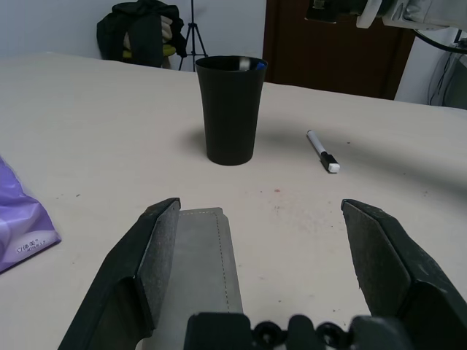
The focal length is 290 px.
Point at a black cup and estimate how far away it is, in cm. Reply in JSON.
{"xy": [230, 90], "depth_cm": 29.3}
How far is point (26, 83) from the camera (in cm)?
63.1
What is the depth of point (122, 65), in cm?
79.8
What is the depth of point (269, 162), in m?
0.362
